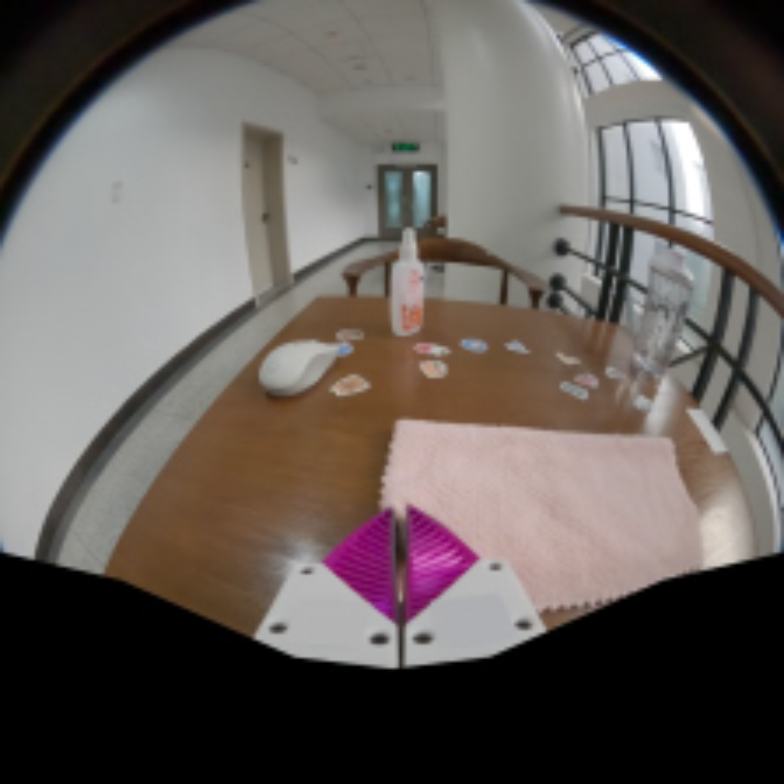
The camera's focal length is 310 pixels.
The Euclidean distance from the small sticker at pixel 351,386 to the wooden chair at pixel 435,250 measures thirty-five inches.
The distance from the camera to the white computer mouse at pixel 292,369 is twelve inches.
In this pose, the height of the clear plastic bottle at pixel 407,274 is six inches.
